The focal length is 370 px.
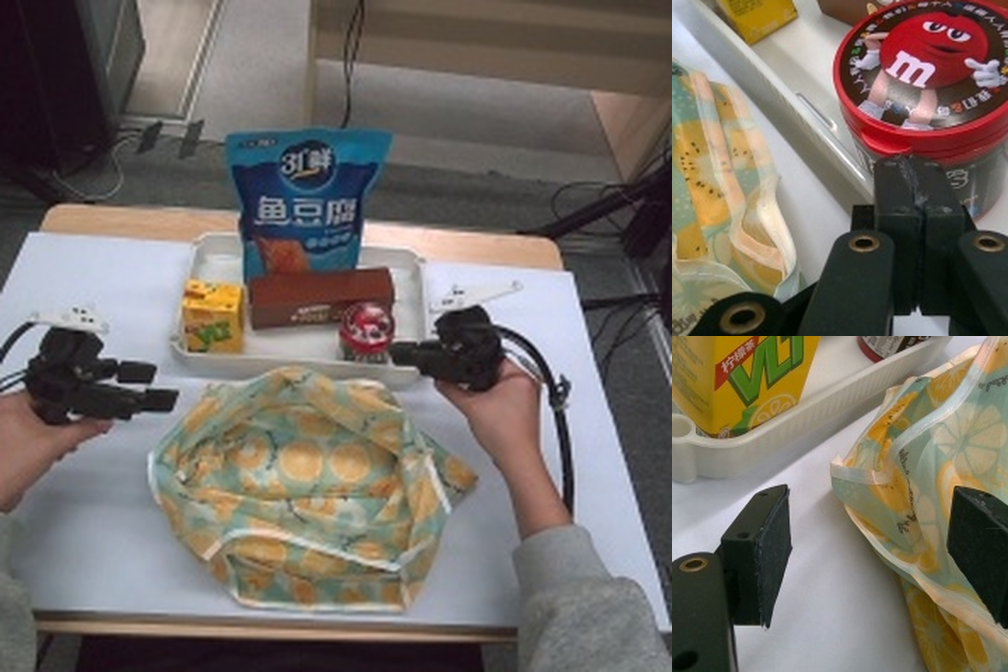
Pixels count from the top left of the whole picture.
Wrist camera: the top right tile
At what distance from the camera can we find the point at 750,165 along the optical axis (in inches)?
6.37

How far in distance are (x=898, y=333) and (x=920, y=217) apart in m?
0.092

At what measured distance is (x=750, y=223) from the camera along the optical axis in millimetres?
131

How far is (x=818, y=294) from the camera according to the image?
5.9 cm

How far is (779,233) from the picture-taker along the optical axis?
0.402ft

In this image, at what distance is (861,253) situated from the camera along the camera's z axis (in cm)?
6.8

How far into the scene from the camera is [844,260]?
0.067 metres

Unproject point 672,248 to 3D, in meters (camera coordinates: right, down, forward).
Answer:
(-0.057, 0.028, 0.134)

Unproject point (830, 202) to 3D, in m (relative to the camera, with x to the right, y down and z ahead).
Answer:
(-0.004, 0.017, 0.184)

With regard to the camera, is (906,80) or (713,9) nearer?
(906,80)

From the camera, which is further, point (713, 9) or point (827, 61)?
point (713, 9)

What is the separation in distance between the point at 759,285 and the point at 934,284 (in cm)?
7.2

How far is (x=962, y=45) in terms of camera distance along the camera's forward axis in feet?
0.367

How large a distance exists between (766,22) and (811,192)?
0.127m

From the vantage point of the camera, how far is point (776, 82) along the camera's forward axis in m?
0.181

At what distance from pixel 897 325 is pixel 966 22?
118 millimetres

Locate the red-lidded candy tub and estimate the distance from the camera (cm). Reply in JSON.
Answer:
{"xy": [935, 58], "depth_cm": 11.1}

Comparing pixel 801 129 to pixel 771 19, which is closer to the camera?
pixel 801 129
